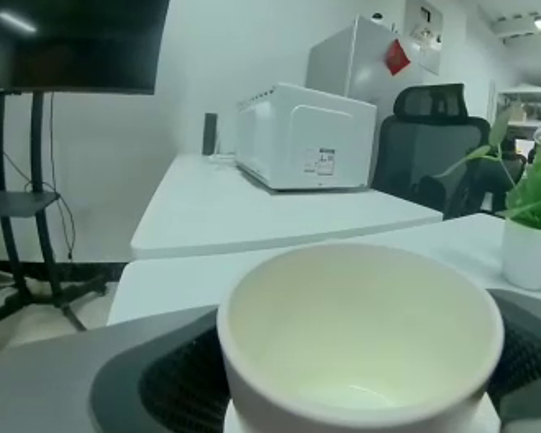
Given 56 cm, is the spot at pixel (153, 84) nearer the camera than that? Return a boolean.
False
Could you tell me how far apart the spot at pixel (436, 13) and the spot at pixel (350, 94) really are? Measure in centimetres.
That's roughly 144.7 cm.
What is the direct line distance between the spot at pixel (504, 248) and the spot at pixel (153, 84)? Measure in centimetres.
About 102.4 cm, straight-line.
